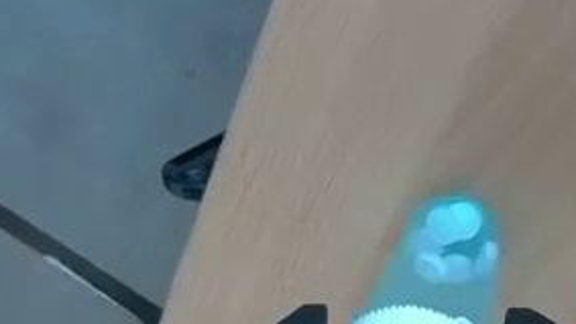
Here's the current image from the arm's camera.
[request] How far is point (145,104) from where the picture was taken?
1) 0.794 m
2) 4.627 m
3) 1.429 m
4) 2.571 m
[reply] 3
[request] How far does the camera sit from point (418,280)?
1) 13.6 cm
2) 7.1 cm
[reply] 1
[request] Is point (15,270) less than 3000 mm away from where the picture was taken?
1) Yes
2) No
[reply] 1
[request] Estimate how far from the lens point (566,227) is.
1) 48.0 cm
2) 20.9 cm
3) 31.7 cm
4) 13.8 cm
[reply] 4
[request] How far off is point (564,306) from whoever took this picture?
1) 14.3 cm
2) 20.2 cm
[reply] 1
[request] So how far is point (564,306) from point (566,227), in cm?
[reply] 2.0 cm
